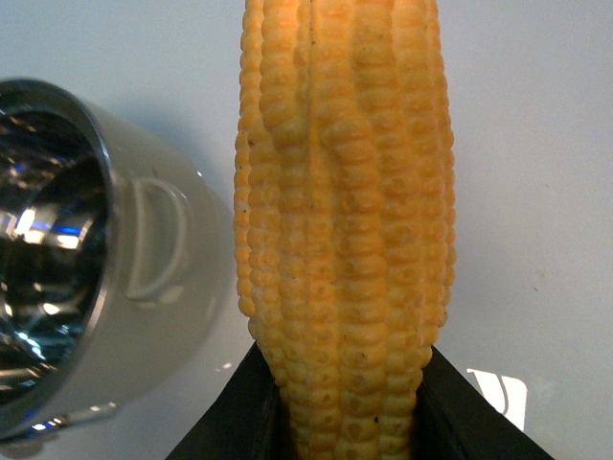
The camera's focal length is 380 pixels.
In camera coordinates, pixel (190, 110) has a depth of 38.1 centimetres.
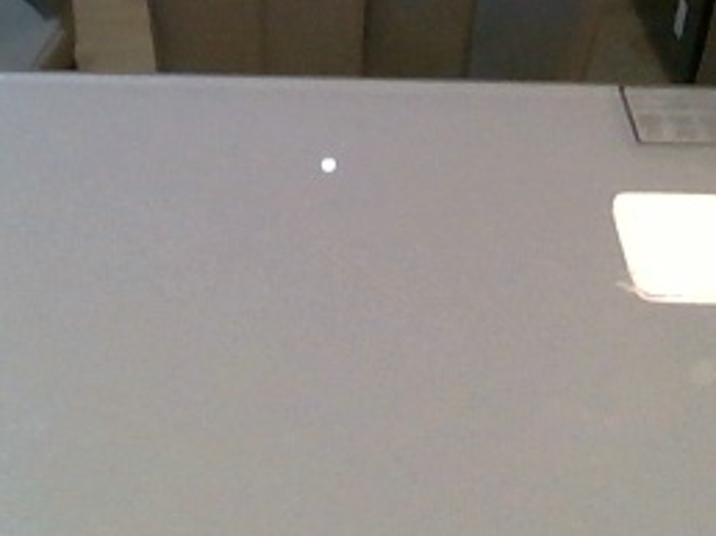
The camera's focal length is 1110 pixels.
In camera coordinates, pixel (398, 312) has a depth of 63.1 centimetres.
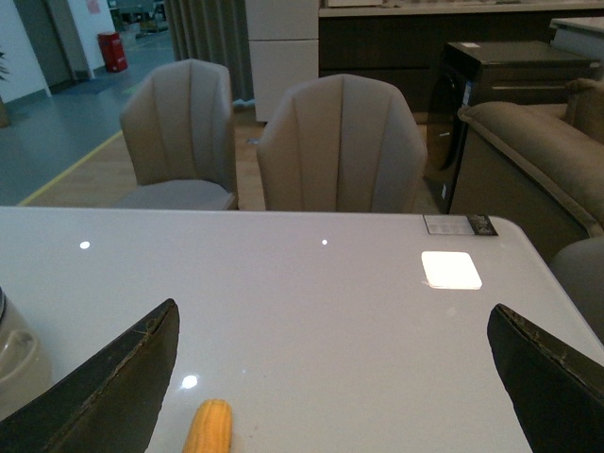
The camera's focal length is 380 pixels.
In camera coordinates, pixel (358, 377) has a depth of 48.1 centimetres.
